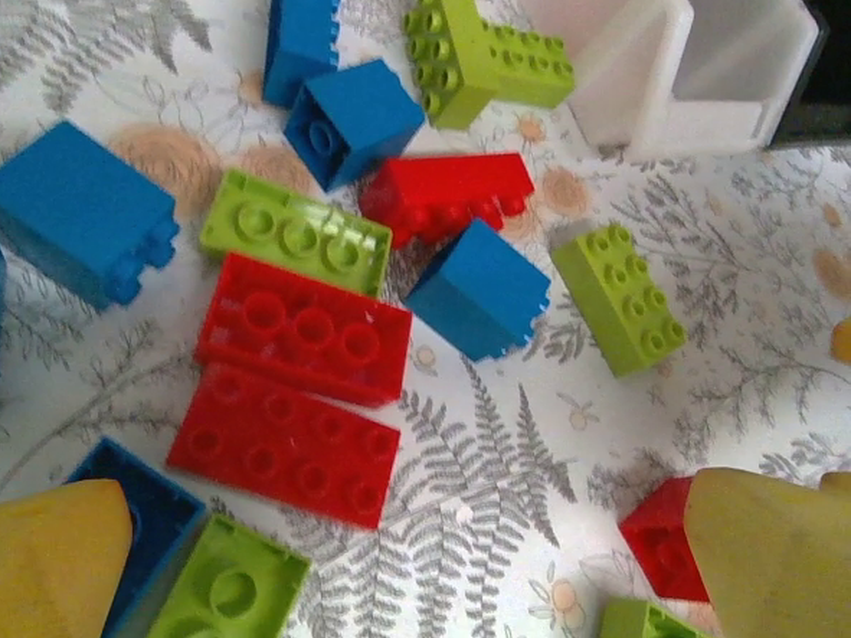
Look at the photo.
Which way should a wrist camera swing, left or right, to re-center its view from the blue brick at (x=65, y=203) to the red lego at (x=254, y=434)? right
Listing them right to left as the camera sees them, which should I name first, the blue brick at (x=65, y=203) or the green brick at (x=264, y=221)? the green brick
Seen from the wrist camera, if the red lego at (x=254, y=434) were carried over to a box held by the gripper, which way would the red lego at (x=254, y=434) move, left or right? right
